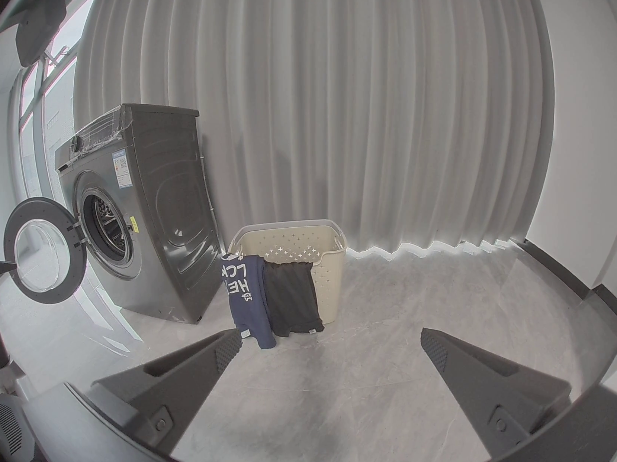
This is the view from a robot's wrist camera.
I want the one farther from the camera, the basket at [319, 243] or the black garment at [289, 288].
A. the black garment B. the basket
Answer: B
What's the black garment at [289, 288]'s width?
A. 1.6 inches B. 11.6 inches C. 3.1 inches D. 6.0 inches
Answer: D
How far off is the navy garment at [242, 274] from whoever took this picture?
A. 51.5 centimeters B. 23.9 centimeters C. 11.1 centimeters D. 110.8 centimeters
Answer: A
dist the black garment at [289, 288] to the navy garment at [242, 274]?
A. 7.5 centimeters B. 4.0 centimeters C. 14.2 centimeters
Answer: C
